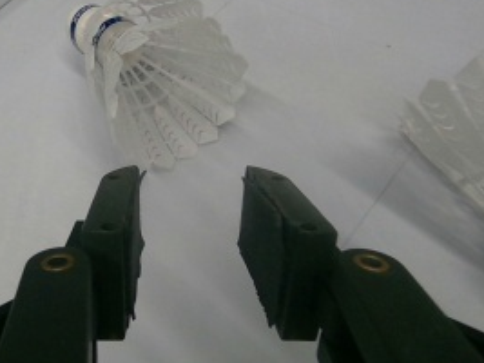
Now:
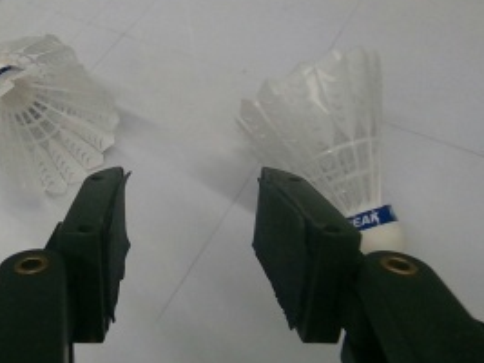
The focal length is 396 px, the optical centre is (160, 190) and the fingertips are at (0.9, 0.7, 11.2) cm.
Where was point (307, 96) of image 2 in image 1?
out of view
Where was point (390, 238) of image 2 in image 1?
out of view
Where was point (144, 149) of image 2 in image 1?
[266, 128]
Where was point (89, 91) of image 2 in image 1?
[213, 54]
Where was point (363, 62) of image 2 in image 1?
out of view
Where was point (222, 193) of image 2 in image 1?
[362, 188]
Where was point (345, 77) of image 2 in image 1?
out of view
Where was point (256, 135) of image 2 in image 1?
[437, 125]
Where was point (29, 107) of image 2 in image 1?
[134, 67]
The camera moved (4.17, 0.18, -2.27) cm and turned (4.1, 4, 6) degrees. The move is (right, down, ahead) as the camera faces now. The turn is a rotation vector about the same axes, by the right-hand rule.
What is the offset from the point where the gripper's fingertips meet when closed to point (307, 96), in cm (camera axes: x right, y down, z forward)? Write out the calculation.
In image 1: out of view, so can't triangulate
Depth: about 14.3 cm
Right of the camera = (x - centre x) * depth / focal length = (307 - 160) * 14.3 / 396 = 5.3 cm
Down from the camera = (y - centre y) * depth / focal length = (96 - 190) * 14.3 / 396 = -3.4 cm
Offset = (right, down, depth) - fingertips = (5.3, -3.4, 14.3) - (0.9, 0.7, 11.2) = (4.4, -4.1, 3.1) cm
Between the fingers? no
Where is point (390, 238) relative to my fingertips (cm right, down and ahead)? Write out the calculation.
In image 1: out of view, so can't triangulate
Depth: about 14.0 cm
Right of the camera = (x - centre x) * depth / focal length = (390 - 160) * 14.0 / 396 = 8.1 cm
Down from the camera = (y - centre y) * depth / focal length = (238 - 190) * 14.0 / 396 = 1.7 cm
Offset = (right, down, depth) - fingertips = (8.1, 1.7, 14.0) - (0.9, 0.7, 11.2) = (7.2, 1.0, 2.8) cm
Between the fingers? no
